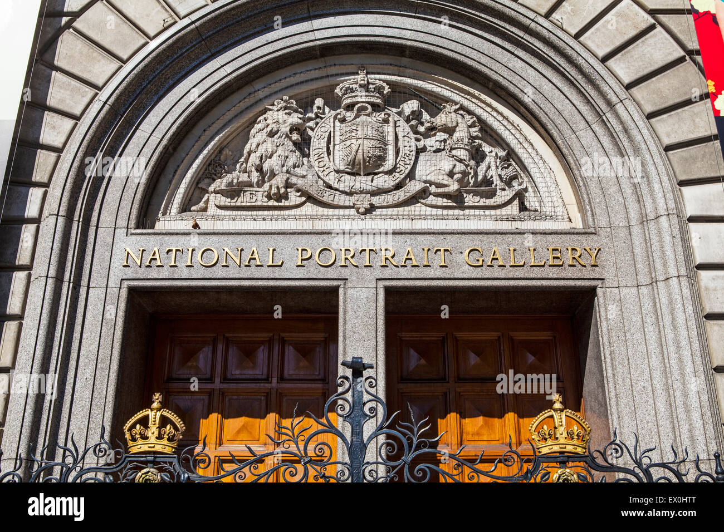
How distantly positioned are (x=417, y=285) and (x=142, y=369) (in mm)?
4129

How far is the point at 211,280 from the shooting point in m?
9.71

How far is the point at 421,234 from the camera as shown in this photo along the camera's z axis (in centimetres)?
997

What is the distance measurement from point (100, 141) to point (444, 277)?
5299 millimetres

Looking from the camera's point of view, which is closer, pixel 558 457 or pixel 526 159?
pixel 558 457

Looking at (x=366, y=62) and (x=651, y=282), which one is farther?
(x=366, y=62)

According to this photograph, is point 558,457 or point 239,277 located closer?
point 558,457

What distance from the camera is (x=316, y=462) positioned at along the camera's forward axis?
803cm

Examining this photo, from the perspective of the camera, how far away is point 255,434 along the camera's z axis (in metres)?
10.2

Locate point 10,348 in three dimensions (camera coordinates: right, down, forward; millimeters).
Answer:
(-4507, 1053, 9180)

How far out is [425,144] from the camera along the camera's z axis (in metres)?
11.0

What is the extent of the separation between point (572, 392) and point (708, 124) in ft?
13.8

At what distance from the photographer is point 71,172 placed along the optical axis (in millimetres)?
9938

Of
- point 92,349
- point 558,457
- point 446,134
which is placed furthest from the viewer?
point 446,134

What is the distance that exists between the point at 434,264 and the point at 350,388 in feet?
9.16

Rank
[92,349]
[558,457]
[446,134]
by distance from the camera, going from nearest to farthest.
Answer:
[558,457]
[92,349]
[446,134]

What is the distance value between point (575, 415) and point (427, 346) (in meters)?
3.09

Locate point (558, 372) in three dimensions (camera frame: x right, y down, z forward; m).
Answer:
(2.86, 1.54, 10.41)

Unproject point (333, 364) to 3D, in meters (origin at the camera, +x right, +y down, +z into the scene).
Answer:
(-0.41, 1.44, 10.48)

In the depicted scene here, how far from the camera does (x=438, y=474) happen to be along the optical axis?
9.70m

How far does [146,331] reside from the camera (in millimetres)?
10484

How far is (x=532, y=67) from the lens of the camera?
35.3ft

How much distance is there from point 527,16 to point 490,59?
814 mm
